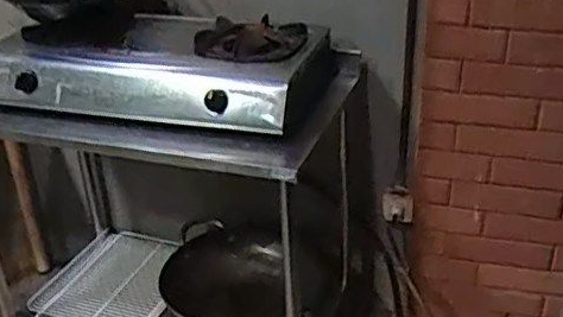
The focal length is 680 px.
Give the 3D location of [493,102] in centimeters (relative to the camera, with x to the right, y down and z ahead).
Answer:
(41.8, -11.0, 133.1)

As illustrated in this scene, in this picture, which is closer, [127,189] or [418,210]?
[418,210]

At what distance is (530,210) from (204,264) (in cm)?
78.5

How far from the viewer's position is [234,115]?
1.275 metres

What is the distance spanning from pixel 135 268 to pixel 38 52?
693mm

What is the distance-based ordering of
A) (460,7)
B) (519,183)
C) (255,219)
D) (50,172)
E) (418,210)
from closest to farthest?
1. (460,7)
2. (519,183)
3. (418,210)
4. (255,219)
5. (50,172)

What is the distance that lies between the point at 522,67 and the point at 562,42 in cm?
9.5

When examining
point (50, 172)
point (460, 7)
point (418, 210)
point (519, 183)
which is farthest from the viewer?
point (50, 172)

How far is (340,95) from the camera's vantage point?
1.508m

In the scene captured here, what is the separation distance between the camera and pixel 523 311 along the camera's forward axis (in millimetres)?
1498

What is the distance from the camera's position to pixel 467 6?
1221mm

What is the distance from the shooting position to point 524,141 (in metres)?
1.348

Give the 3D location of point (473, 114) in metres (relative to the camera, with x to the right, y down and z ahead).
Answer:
(0.386, -0.088, 1.358)

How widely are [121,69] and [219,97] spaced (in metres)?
0.210

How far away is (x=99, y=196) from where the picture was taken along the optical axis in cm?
189.0

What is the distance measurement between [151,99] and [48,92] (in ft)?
0.668

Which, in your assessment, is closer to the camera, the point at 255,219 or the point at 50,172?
the point at 255,219

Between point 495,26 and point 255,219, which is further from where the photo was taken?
point 255,219

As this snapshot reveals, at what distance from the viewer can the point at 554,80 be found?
1265 millimetres

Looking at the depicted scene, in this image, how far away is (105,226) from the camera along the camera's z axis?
191.3cm

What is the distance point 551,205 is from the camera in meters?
1.389

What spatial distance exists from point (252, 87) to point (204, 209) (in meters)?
0.606

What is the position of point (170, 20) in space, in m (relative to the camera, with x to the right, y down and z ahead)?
(-0.246, -0.305, 1.523)
